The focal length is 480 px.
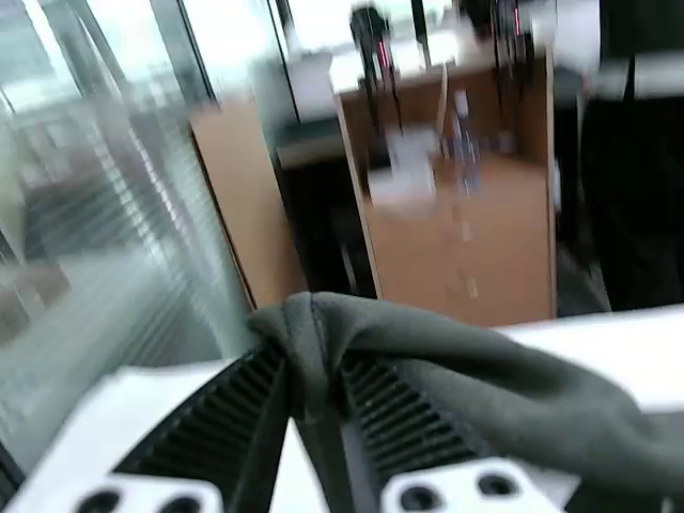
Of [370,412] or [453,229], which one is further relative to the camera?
[453,229]

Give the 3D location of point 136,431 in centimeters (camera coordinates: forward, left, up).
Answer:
(57.8, 23.0, -21.4)

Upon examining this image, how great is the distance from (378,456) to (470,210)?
1273mm

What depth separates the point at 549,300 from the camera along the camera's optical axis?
1.394 m

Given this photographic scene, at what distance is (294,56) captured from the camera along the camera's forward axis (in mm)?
2141

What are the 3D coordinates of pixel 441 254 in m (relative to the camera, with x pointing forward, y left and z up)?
(1.349, -0.309, -0.013)

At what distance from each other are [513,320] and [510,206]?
1.172 feet

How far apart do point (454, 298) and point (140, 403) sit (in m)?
0.993

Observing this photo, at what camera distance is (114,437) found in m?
0.574

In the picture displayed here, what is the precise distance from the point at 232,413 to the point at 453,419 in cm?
4.1

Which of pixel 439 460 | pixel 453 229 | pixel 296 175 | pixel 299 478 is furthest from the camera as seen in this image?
pixel 296 175

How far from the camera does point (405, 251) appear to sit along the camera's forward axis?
4.420ft

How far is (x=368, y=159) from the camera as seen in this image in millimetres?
1538

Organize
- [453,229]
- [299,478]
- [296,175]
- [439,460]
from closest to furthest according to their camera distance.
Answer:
[439,460], [299,478], [453,229], [296,175]

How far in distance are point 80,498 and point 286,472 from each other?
474 millimetres

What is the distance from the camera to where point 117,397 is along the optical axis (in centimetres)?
63.5

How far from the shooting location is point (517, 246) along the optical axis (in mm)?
1326

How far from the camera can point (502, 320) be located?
4.692ft

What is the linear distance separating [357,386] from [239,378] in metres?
0.025

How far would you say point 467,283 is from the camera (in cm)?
138.3

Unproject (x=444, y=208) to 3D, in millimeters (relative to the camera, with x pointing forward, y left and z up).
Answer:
(1305, -305, 111)

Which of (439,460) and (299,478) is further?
(299,478)

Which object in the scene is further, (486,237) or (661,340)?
(486,237)
